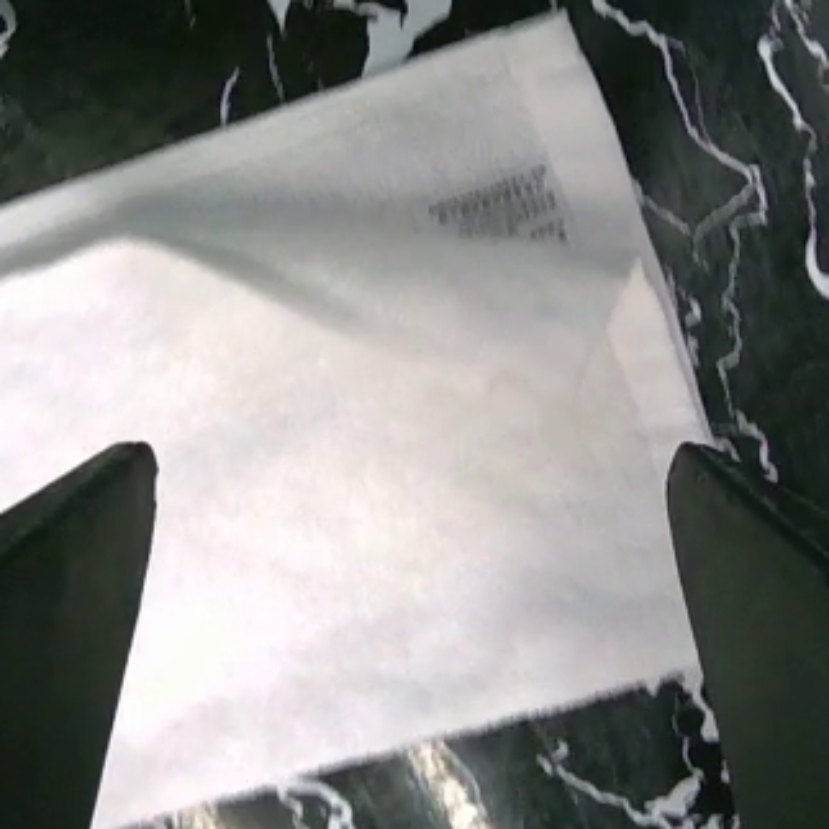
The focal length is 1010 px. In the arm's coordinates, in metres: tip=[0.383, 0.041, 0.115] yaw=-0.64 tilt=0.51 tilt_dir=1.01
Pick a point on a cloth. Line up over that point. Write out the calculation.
Cloth: pixel (373, 314)
Where the gripper would land: (431, 275)
Offset right in the picture ≈ -0.014 m
Offset up in the picture ≈ -0.009 m
Picture right, in the arm's axes = (cos(yaw), sin(yaw)) = (cos(-0.64), sin(-0.64)) = (0.802, -0.597)
Picture up, in the arm's axes = (-sin(yaw), cos(yaw)) = (0.597, 0.802)
Move = offset right × picture right + offset up × picture up = -0.014 × (0.802, -0.597) + (-0.009) × (0.597, 0.802) = (-0.017, 0.001) m
Goal = tip + move = (0.383, 0.041) + (-0.017, 0.001) = (0.366, 0.042) m
Distance to move = √((-0.017)² + 0.001²) = 0.017 m
Lined up already (within 0.02 m)? 0.017 < 0.02, so yes
